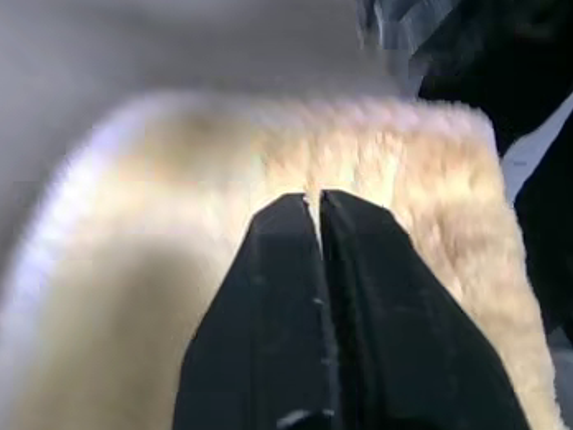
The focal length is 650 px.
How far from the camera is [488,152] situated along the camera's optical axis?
6.13 inches

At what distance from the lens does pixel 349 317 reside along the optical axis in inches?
2.82

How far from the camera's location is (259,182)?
0.148 meters

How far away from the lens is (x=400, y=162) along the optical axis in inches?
5.86

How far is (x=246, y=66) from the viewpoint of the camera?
0.294 meters

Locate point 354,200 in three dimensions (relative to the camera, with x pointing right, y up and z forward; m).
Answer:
(0.009, 0.002, 0.092)

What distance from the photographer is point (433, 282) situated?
0.243ft

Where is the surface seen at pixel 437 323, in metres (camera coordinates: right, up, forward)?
(0.015, -0.011, 0.068)

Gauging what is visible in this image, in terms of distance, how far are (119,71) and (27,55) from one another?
37 millimetres

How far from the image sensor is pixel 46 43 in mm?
260

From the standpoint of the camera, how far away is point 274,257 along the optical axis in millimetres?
76

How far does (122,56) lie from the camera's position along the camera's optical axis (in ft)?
0.886

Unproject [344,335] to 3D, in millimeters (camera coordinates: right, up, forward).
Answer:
(6, -13, 72)
